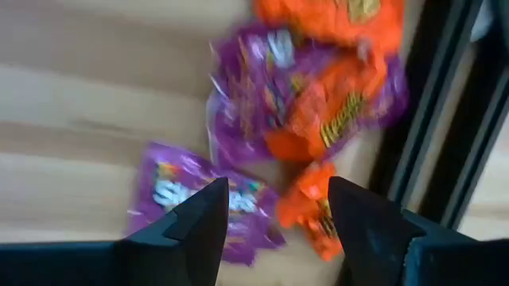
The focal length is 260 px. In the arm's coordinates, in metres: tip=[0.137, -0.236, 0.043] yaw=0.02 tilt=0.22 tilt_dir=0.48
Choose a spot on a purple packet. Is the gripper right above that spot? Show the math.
Purple packet: at (267, 68)
Going straight down, the gripper lands at: (263, 155)
Error right in the image ≈ 0.001 m
Error up in the image ≈ 0.050 m
Image right, in the arm's axes = (cos(yaw), sin(yaw)) = (cos(0.02), sin(0.02)) = (1.000, 0.020)
Image up, in the arm's axes = (-sin(yaw), cos(yaw)) = (-0.020, 1.000)
Move = error right · image right + error up · image up = 0.001 · (1.000, 0.020) + 0.050 · (-0.020, 1.000) = (0.000, 0.050) m
New position = tip + move = (0.137, -0.236) + (0.000, 0.050) = (0.137, -0.186) m
Distance to move = √(0.000² + 0.050²) = 0.050 m
Lined up (within 0.02 m)? 0.050 ≥ 0.02, so no
